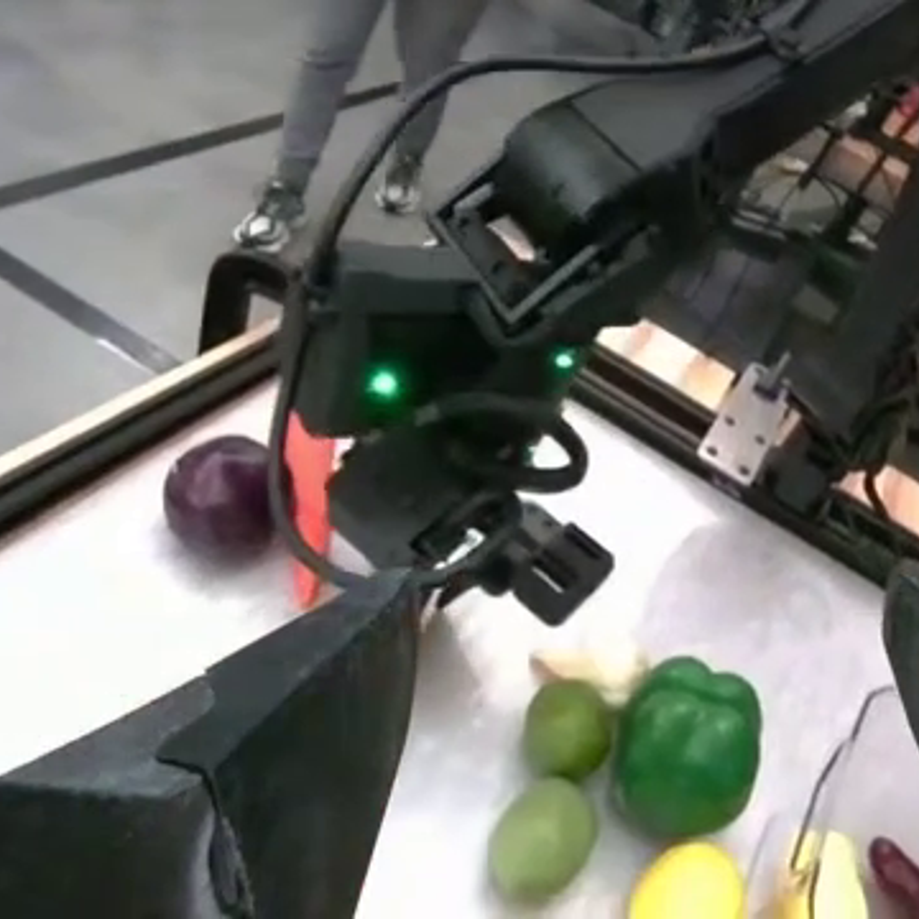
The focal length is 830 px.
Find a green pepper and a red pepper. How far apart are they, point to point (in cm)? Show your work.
Green pepper: pixel (690, 718), depth: about 40.4 cm
Red pepper: pixel (902, 876), depth: about 43.2 cm
Offset across the image: about 14.8 cm
Depth offset = 43.2 - 40.4 = 2.8 cm
Distance = sqrt(offset across the image^2 + depth offset^2) = sqrt(14.8^2 + 2.8^2) = 15.1 cm
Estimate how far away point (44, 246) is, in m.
1.873
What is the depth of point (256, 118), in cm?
269.6
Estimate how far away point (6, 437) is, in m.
1.469
